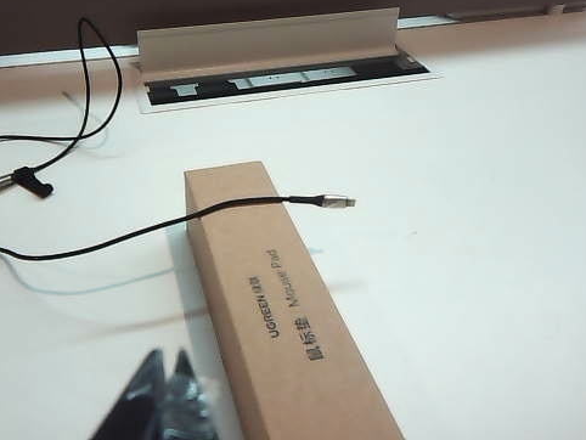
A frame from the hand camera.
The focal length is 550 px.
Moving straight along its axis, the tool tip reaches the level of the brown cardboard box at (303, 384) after 13.2 centimetres.
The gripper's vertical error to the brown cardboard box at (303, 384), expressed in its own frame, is 17.1 centimetres down.
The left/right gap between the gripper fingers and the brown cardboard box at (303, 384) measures 5.0 centimetres to the right.
